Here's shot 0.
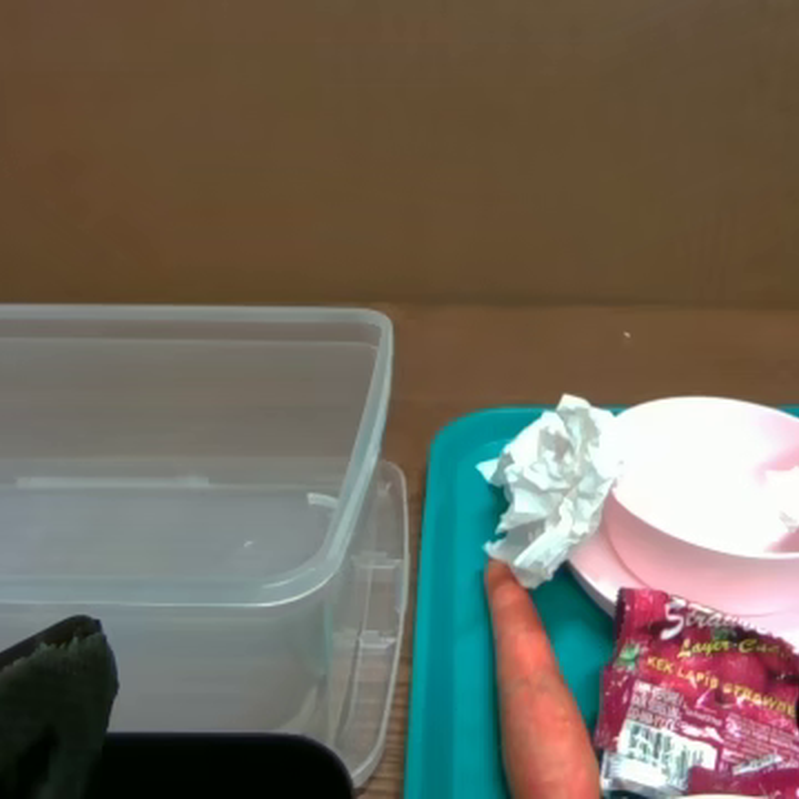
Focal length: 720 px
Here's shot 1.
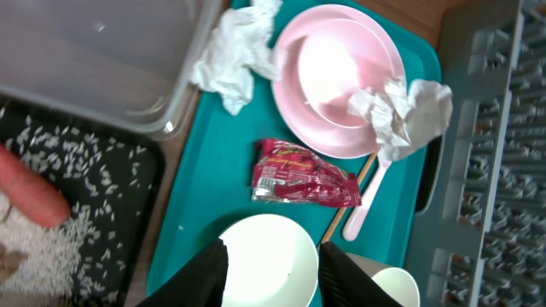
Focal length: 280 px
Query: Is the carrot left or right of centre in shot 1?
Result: Left.
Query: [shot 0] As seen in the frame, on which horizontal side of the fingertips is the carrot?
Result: Right.
